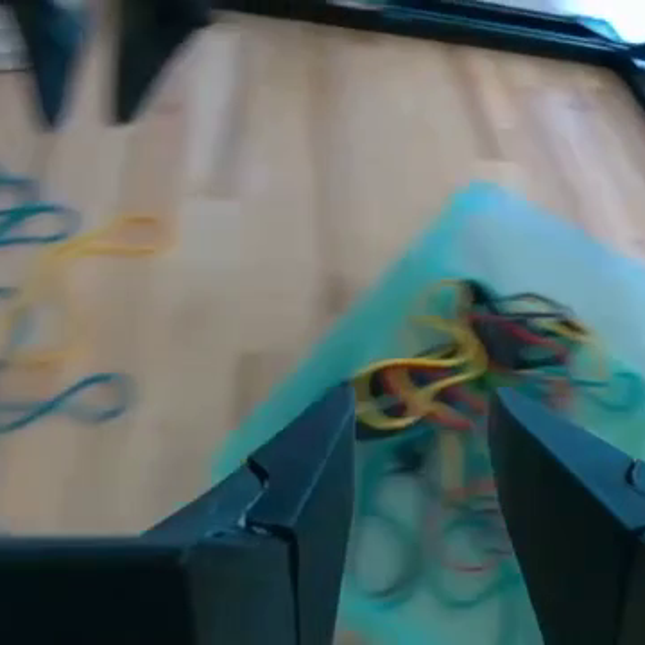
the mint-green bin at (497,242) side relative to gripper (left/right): right
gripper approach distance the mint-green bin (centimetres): 33.2
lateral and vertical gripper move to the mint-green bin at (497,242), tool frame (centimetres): 7.5 right, 4.5 down
